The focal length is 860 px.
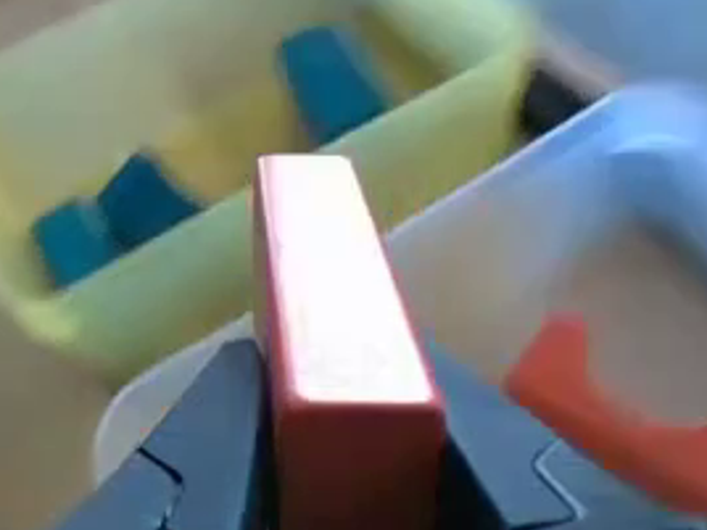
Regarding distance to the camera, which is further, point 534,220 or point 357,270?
point 534,220

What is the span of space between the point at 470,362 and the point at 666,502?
0.072m

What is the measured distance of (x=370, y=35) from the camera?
0.376 metres

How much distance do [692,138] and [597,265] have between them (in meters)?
0.056

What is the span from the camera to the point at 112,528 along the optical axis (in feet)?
0.200

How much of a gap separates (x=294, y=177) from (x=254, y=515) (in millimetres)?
63

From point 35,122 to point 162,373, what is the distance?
0.526 feet

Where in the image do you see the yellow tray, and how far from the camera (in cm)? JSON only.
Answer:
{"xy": [175, 98], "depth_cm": 35.9}

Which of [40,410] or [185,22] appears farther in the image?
[185,22]

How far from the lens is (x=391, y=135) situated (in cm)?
26.3

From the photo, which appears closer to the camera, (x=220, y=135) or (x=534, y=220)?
(x=534, y=220)

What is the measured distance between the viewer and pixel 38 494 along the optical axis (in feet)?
0.900

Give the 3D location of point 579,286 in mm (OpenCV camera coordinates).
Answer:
(73, 7, 294)

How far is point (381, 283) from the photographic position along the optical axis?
0.320 feet

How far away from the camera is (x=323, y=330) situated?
0.288 feet

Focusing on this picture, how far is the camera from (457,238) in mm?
249

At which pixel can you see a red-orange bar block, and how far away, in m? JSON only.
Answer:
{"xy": [336, 373], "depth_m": 0.081}

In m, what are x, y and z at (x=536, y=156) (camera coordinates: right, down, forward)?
(0.050, -0.030, 0.246)

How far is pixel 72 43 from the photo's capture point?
0.322m
